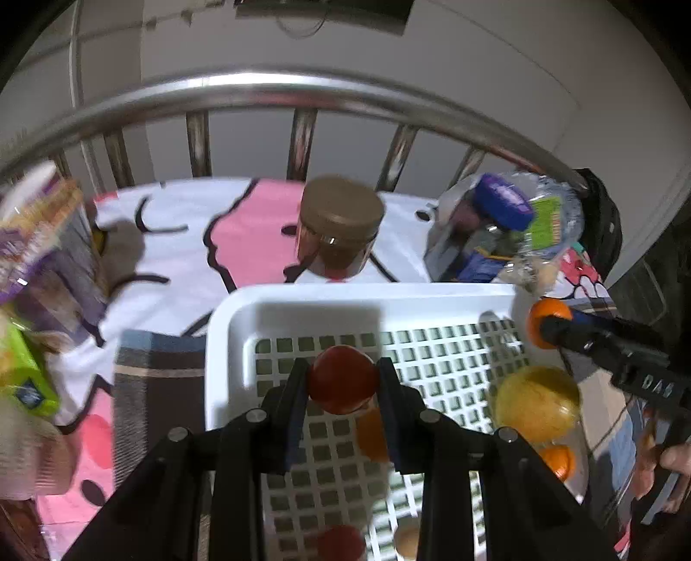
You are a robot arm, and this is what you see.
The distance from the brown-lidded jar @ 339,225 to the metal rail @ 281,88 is 20.4cm.
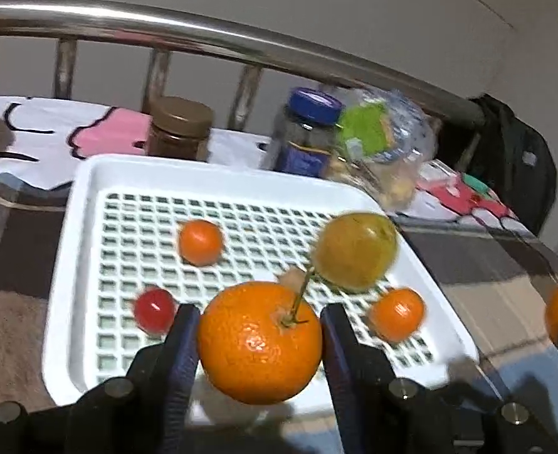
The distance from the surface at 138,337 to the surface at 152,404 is 16.9cm.
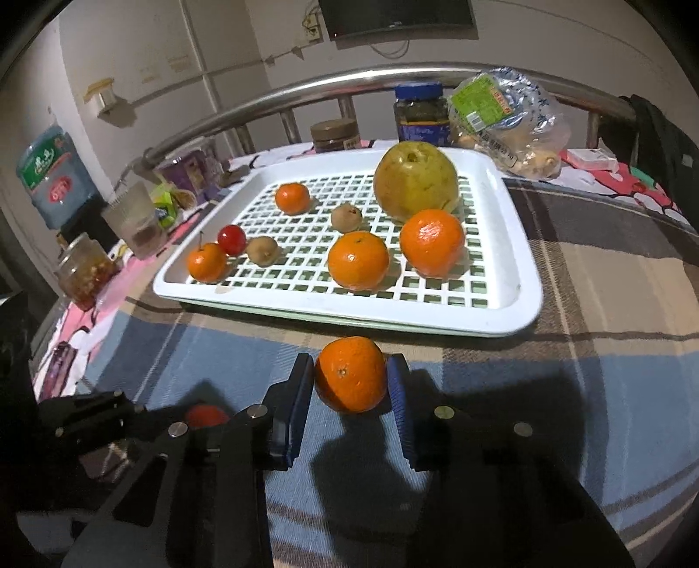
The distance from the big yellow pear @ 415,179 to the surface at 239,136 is 60.1cm.
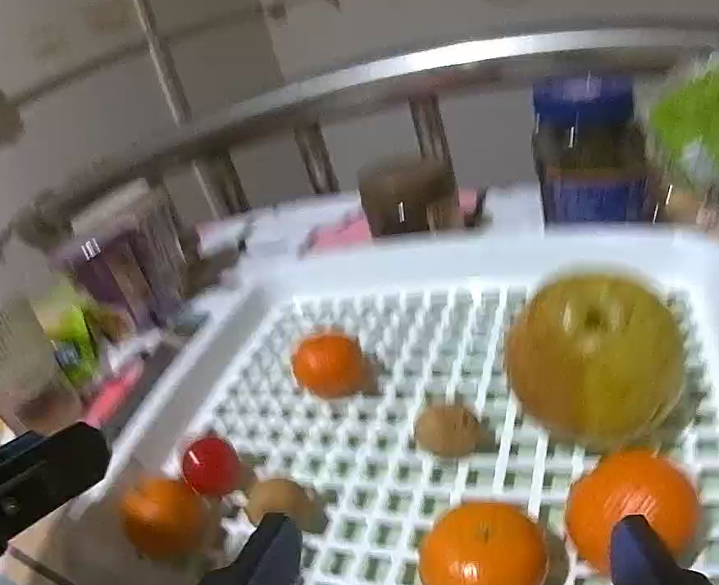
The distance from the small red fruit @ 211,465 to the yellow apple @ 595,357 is 17.0cm.
